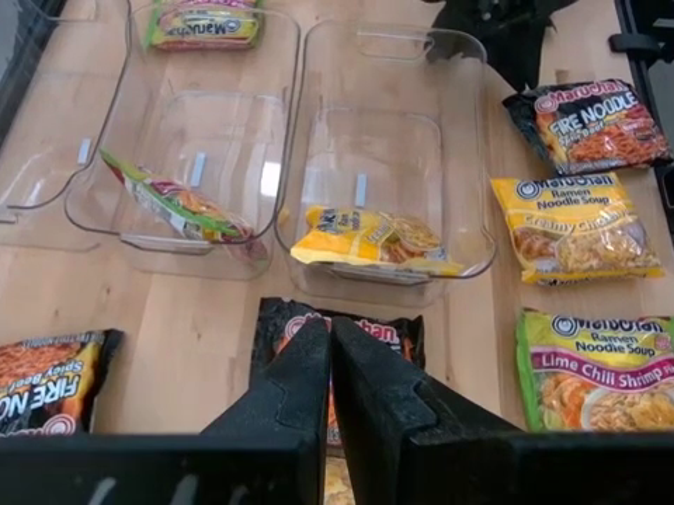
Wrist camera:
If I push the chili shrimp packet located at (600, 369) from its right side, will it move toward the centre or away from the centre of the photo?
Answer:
Toward the centre.
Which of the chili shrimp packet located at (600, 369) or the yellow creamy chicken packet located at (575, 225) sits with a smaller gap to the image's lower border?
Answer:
The chili shrimp packet.
